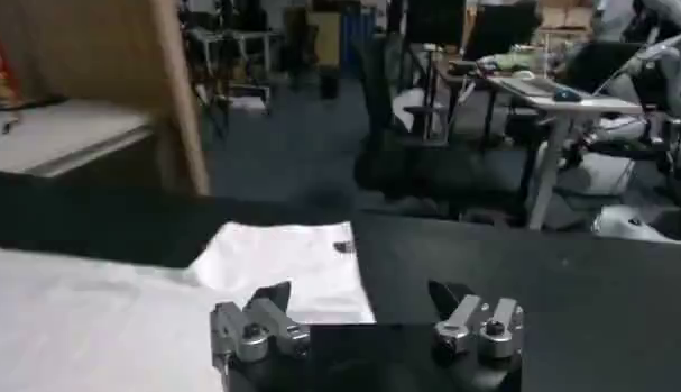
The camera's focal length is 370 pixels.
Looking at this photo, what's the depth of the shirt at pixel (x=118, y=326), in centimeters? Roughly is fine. 35
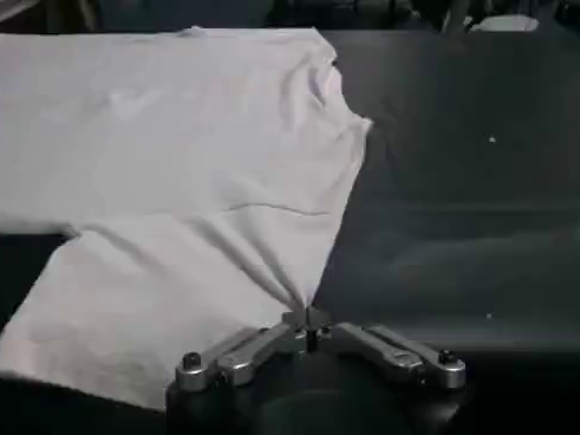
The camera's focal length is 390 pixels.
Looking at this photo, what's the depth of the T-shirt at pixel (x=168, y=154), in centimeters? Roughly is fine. 38
